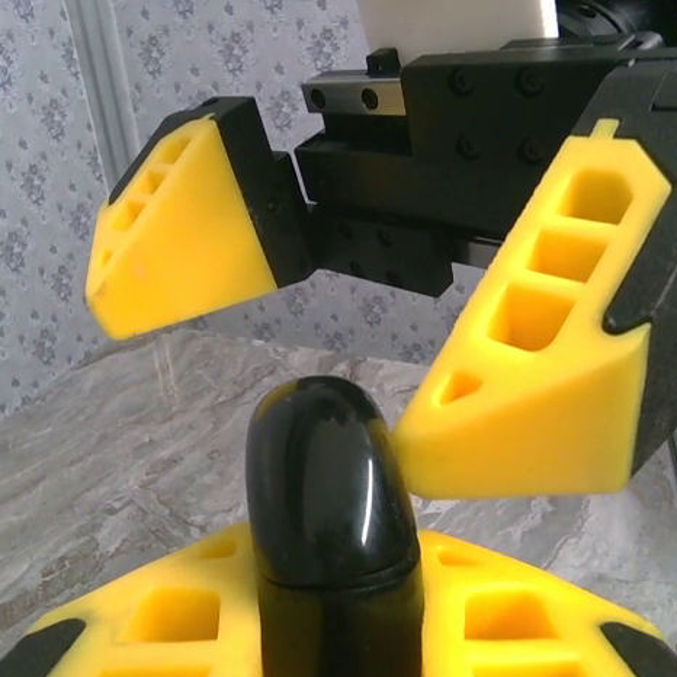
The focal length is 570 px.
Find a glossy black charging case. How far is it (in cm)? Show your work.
Position in the image: (329, 523)
Edges: (254, 547), (416, 531)
Size in pixels = sqrt((416 - 254)^2 + (547 - 531)^2) = 163 px
True size ≈ 1.9 cm
Depth = focal length * true size / size in pixels = 570 * 1.9 / 163 = 6.6 cm
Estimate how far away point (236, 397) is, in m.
0.68
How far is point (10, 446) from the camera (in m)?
0.61
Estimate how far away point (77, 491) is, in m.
0.55
